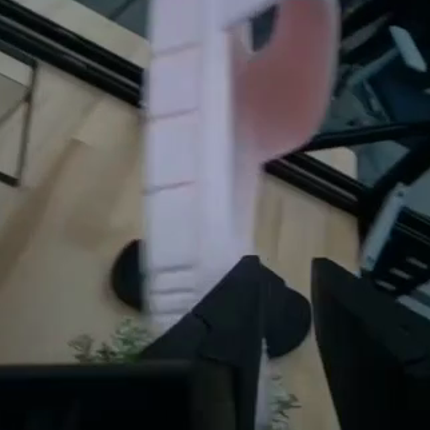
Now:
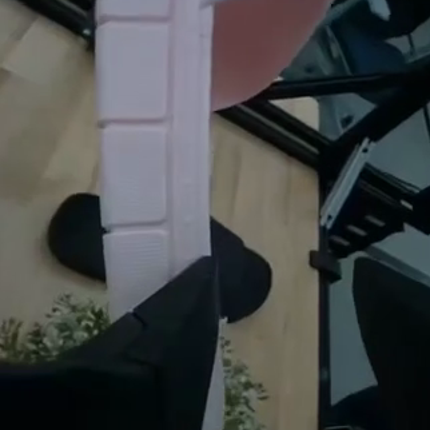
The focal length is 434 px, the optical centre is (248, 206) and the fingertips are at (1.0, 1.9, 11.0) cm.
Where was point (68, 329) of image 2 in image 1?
[129, 342]
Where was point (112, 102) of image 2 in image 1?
[159, 162]
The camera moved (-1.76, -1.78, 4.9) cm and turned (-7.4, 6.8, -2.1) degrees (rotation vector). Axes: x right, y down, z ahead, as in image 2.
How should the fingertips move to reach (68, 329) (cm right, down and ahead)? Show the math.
Same point in image 1: (129, 342)
Lens distortion: small
Without the rotation = (129, 342) rotated by (7.4, -6.8, 2.1) degrees = (72, 281)
Disparity in y = 281 - 329 = -48 px
Pixels from centre = 281 - 206 = 75 px
Depth = (focal length × move down - pixels from centre × move ahead) / disparity = (434 × (-1.78) - 75 × 4.9) / (-48) = (-772.52 - 367.5) / (-48) = -1140.02 / (-48) = 23.8 cm
Right of the camera = (x - centre x) × depth / focal length = (68 - 248) × 23.8 / 434 = -9.9 cm
Down from the camera = (y - centre y) × depth / focal length = (329 - 206) × 23.8 / 434 = 6.7 cm
From the fingertips = (right, down, depth) - fingertips = (-9.9, 6.7, 23.8) - (1.0, 1.9, 11.0) = (-10.9, 4.8, 12.8) cm
Would the fingertips close on that exact spot? no
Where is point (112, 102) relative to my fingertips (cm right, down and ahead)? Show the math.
Same point in image 1: (159, 162)
Lens distortion: small
Without the rotation = (159, 162) rotated by (7.4, -6.8, 2.1) degrees = (104, 97)
Disparity in x = 104 - 112 = -8 px, too small to triangulate
Depth ≈ 10.2 cm
Right of the camera = (x - centre x) × depth / focal length = (112 - 248) × 10.2 / 434 = -3.2 cm
Down from the camera = (y - centre y) × depth / focal length = (102 - 206) × 10.2 / 434 = -2.4 cm
From the fingertips = (right, down, depth) - fingertips = (-3.2, -2.4, 10.2) - (1.0, 1.9, 11.0) = (-4.2, -4.3, -0.8) cm
Would the fingertips close on that exact spot? no
